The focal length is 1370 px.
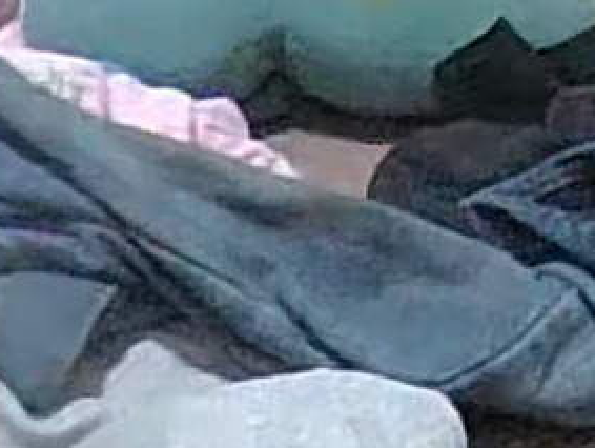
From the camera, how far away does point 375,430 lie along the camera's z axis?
2.163 ft

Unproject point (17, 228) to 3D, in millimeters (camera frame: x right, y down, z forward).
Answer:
(-152, 3, 751)

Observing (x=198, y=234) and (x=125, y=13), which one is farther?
(x=125, y=13)

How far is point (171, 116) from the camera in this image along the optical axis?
0.962 m

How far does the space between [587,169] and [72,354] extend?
30.5cm

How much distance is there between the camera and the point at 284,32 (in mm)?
1183

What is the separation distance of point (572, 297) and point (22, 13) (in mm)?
670

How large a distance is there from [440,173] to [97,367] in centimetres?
31.9

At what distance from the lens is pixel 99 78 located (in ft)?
3.238

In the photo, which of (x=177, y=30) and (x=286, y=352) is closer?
(x=286, y=352)

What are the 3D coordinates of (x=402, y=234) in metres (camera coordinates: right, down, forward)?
(0.059, 0.006, 0.768)

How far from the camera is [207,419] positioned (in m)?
0.656

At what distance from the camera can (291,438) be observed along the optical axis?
2.129 feet

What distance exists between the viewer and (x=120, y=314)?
0.747 meters

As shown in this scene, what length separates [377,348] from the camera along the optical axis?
0.738 m

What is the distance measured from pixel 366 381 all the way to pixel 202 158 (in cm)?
17.8

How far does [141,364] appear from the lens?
0.767 meters

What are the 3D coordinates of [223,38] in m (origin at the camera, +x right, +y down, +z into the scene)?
(-0.061, -0.154, 1.163)

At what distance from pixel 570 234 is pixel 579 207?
17 millimetres

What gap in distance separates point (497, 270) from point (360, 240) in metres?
0.078
